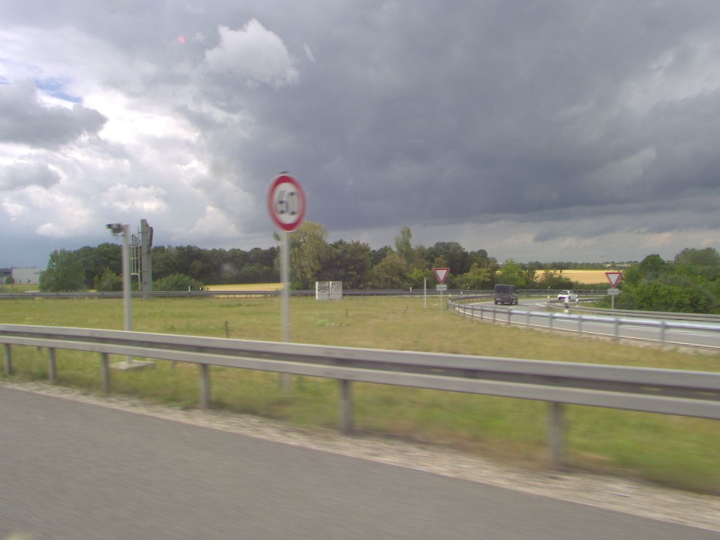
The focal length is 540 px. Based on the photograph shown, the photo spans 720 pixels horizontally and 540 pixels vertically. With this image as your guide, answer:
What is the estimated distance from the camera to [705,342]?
18.2 meters

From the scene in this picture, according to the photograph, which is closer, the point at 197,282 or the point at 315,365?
the point at 315,365

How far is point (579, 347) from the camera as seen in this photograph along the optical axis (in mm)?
16631

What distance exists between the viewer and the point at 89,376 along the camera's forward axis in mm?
8442

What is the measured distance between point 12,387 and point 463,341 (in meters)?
12.4

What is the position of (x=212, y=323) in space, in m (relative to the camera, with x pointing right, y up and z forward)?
(-6.26, -2.17, 22.71)

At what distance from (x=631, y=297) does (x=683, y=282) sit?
1033cm

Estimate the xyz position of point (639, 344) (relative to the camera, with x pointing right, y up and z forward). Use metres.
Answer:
(8.87, -2.26, 17.16)

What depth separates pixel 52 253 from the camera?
6395 cm

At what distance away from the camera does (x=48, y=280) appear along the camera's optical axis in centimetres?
6249

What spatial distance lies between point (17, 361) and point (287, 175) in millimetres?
6500

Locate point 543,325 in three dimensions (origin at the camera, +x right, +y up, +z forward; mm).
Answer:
(8977, -2614, 26412)

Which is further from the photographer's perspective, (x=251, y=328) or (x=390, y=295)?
(x=390, y=295)

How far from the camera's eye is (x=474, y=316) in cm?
3300

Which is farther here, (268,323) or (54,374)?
(268,323)

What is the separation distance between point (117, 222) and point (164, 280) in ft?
192

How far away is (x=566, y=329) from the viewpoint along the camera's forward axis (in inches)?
916

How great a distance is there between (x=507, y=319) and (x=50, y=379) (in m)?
26.7

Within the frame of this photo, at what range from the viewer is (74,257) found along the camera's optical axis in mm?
65499

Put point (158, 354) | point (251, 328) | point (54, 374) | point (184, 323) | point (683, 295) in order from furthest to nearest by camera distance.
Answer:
1. point (683, 295)
2. point (184, 323)
3. point (251, 328)
4. point (54, 374)
5. point (158, 354)

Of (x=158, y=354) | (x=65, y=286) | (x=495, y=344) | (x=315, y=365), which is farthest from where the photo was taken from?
(x=65, y=286)

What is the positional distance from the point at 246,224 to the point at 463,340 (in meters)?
12.5

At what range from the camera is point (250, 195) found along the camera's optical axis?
6808 millimetres
